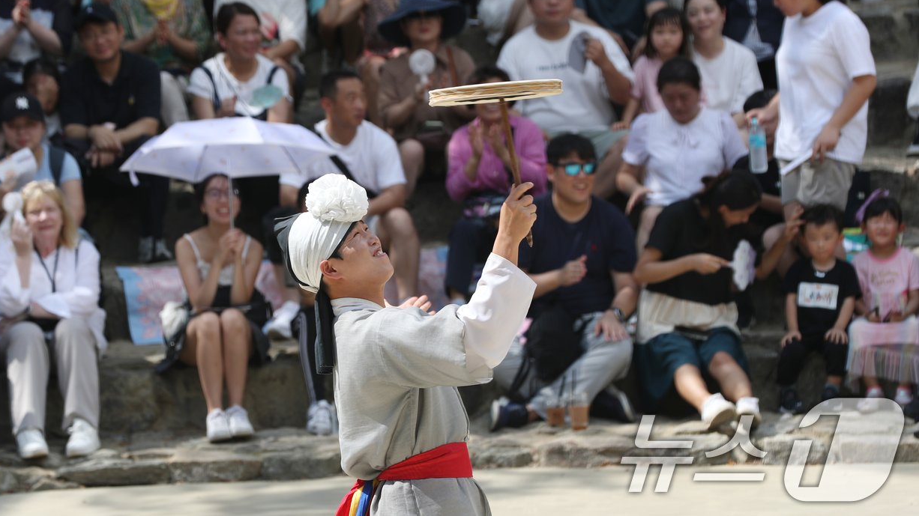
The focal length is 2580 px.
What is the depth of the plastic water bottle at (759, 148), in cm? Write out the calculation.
Endpoints: (755, 117), (759, 174)
True size ≈ 29.0 cm
Size in pixels = √((759 - 755)² + (174 - 117)²) = 57 px
Depth = focal length · true size / size in pixels = 2580 · 29.0 / 57 = 1312.6 cm
